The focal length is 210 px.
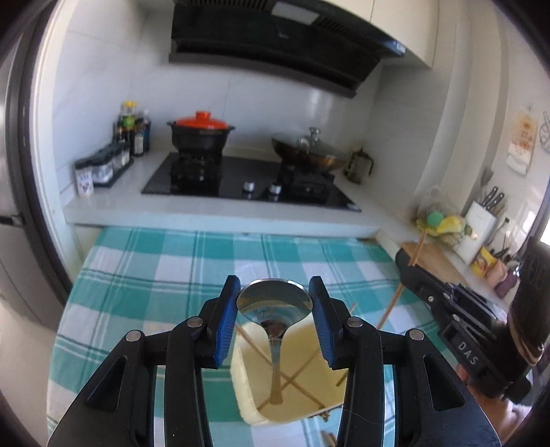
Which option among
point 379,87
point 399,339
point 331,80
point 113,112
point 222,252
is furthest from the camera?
point 379,87

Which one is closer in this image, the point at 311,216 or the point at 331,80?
the point at 311,216

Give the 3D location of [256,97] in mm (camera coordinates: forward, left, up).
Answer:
(861, 75, 609)

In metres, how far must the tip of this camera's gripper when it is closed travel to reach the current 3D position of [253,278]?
0.33

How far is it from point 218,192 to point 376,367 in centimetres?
62.0

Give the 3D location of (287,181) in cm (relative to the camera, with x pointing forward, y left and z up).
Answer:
(80.8, -5.5, 17.7)

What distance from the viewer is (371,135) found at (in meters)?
1.00

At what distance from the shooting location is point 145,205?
0.49 metres

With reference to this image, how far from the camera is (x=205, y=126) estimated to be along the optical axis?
23.53 inches

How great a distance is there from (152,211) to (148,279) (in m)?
0.19

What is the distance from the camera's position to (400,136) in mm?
810

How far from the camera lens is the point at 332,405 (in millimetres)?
202

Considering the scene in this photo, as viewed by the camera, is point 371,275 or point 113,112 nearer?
point 371,275

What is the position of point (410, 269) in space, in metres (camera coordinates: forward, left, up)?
(0.156, -0.122, -0.037)

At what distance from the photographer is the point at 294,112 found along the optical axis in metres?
0.94

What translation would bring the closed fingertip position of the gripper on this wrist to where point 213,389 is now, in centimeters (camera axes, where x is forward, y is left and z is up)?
(11.0, 8.8, -20.7)

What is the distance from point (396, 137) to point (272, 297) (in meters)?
1.06

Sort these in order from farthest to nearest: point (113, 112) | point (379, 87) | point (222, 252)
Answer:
point (379, 87) > point (113, 112) > point (222, 252)

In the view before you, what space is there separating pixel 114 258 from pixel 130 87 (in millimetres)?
827

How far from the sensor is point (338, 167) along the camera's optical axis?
0.77 meters

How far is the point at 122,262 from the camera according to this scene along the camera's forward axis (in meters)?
0.38

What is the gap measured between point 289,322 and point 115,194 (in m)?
0.62

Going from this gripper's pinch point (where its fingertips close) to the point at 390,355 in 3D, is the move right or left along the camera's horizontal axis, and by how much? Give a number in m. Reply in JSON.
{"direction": "right", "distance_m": 0.045}

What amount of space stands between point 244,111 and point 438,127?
87.3 centimetres

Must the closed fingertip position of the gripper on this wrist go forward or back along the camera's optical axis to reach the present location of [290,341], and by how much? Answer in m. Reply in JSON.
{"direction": "forward", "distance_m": 0.117}

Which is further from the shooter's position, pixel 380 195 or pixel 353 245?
pixel 380 195

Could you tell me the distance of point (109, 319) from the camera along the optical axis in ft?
0.89
